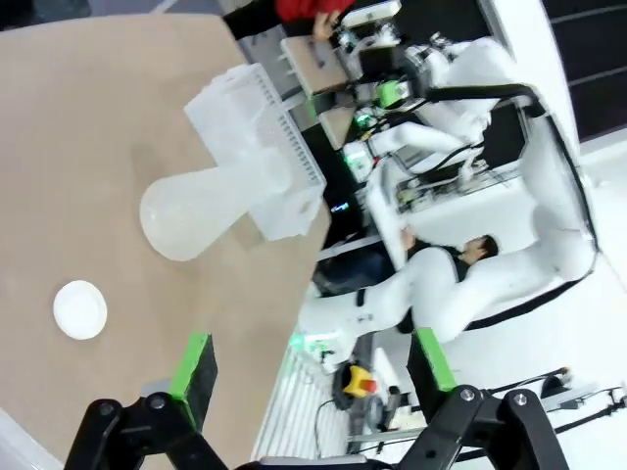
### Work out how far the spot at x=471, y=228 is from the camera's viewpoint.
416.6 cm

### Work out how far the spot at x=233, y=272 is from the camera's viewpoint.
50.5 cm

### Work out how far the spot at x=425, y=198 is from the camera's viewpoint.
487.6 cm

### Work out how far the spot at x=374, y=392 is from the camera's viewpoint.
104.1 cm

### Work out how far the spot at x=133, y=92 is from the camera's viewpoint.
40.8 cm

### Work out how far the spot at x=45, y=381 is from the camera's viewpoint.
21.7 cm

